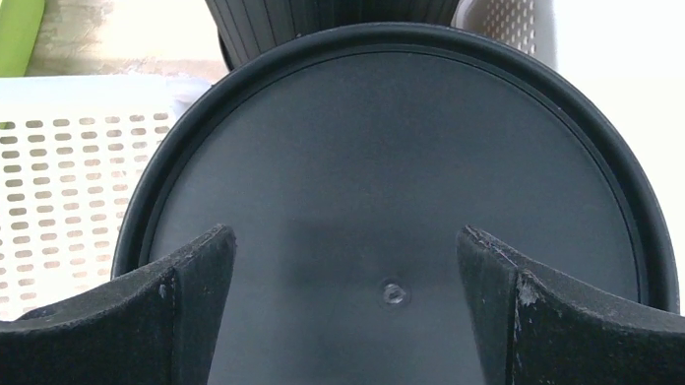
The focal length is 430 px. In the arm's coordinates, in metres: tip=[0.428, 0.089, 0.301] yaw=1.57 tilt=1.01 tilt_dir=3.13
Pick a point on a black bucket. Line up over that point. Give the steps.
Black bucket: pixel (395, 133)
Spot straight below the gripper: (345, 235)
Gap right in the picture: about 0.023 m
Gap up in the picture: about 0.045 m
Picture right, in the arm's axes = (cos(yaw), sin(yaw)) = (cos(1.57), sin(1.57)) = (0.001, 1.000)
Picture up, in the arm's axes = (-sin(yaw), cos(yaw)) = (-1.000, 0.001)
Move = gap right * picture right + gap up * picture up = 0.023 * (0.001, 1.000) + 0.045 * (-1.000, 0.001) = (-0.045, 0.023) m
Goal = tip + move = (0.428, 0.089) + (-0.045, 0.023) = (0.383, 0.112) m
Distance to move = sqrt((-0.045)^2 + 0.023^2) = 0.051 m
Lined up before moving (within 0.02 m)? 0.051 >= 0.02, so no
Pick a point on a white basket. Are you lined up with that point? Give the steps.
White basket: pixel (41, 144)
Spot straight below the gripper: (345, 235)
Gap right in the picture: about -0.240 m
Gap up in the picture: about 0.074 m
Picture right, in the arm's axes = (cos(yaw), sin(yaw)) = (cos(1.57), sin(1.57)) = (0.001, 1.000)
Picture up, in the arm's axes = (-sin(yaw), cos(yaw)) = (-1.000, 0.001)
Move = gap right * picture right + gap up * picture up = -0.240 * (0.001, 1.000) + 0.074 * (-1.000, 0.001) = (-0.074, -0.240) m
Goal = tip + move = (0.428, 0.089) + (-0.074, -0.240) = (0.354, -0.151) m
Distance to move = sqrt((-0.074)^2 + (-0.240)^2) = 0.251 m
Lined up (within 0.02 m)? 0.251 >= 0.02, so no
